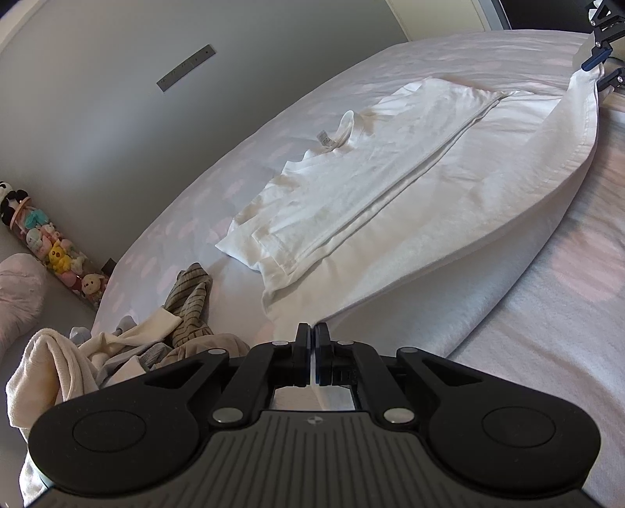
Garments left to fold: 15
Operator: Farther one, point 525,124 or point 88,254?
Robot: Point 88,254.
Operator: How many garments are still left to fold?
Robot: There are 15 garments left to fold.
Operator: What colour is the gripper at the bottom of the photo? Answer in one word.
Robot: Black
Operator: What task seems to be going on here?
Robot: A white garment is being folded on a bed.
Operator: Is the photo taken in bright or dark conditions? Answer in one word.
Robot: Bright
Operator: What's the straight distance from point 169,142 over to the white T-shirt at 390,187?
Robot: 141.0 centimeters.
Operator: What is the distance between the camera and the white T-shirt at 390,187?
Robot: 33.5 centimeters.
